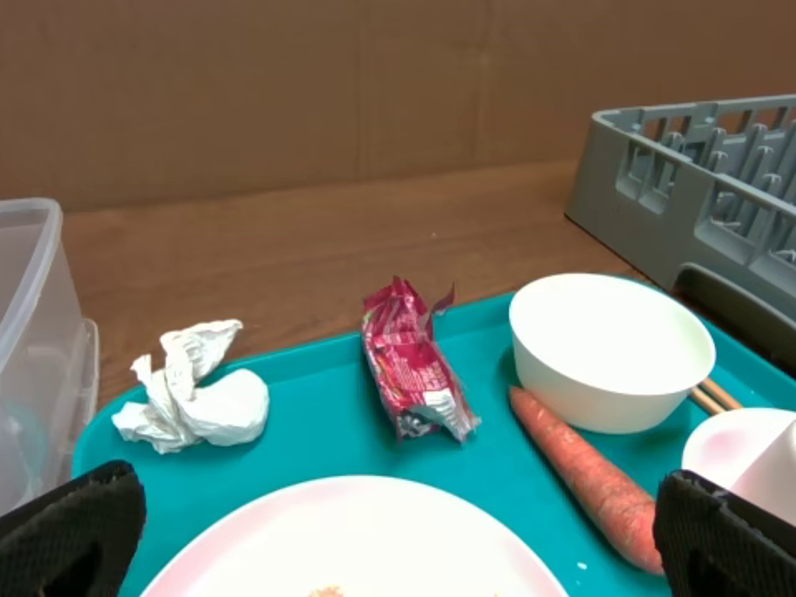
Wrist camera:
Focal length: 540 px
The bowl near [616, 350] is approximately 0.11m in width.
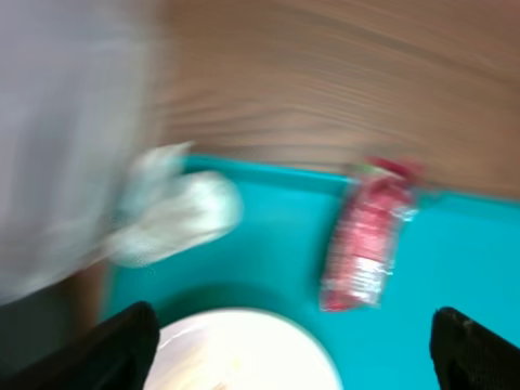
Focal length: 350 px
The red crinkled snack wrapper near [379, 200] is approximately 0.05m in width.
